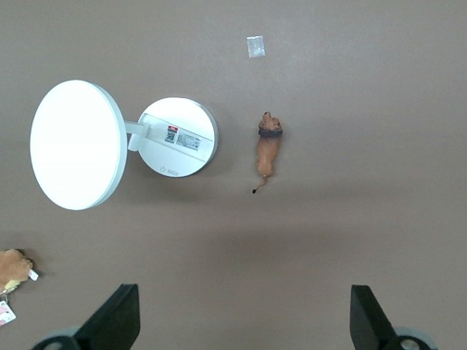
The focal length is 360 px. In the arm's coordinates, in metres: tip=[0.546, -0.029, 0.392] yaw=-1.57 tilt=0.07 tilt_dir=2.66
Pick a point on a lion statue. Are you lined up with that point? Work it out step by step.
Lion statue: at (267, 149)
Going straight down, the gripper lands at: (269, 163)
Error right in the picture ≈ -0.003 m
Error up in the picture ≈ 0.023 m
Picture right, in the arm's axes = (cos(yaw), sin(yaw)) = (cos(-1.57), sin(-1.57)) = (0.001, -1.000)
Picture up, in the arm's axes = (-sin(yaw), cos(yaw)) = (1.000, 0.001)
Move = error right × picture right + error up × picture up = -0.003 × (0.001, -1.000) + 0.023 × (1.000, 0.001) = (0.023, 0.003) m
New position = tip + move = (0.546, -0.029) + (0.023, 0.003) = (0.569, -0.026) m
Distance to move = √(0.023² + 0.003²) = 0.023 m
Lined up (within 0.02 m)? 0.023 ≥ 0.02, so no
